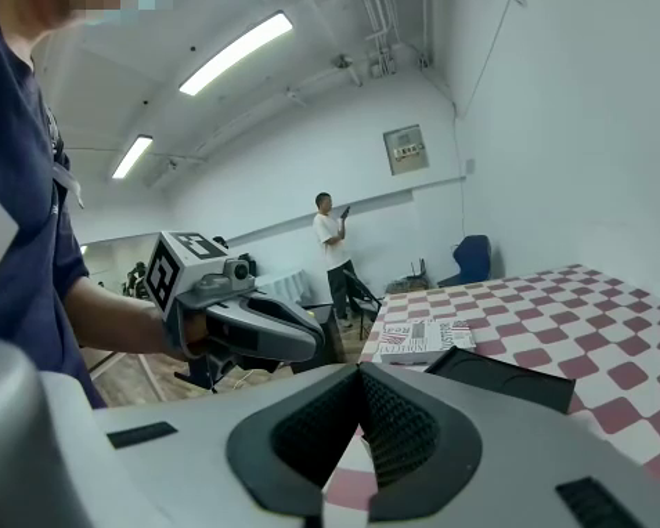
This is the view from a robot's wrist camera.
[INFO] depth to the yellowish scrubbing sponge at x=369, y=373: not in frame
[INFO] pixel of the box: x=498, y=375
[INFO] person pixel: x=331, y=241
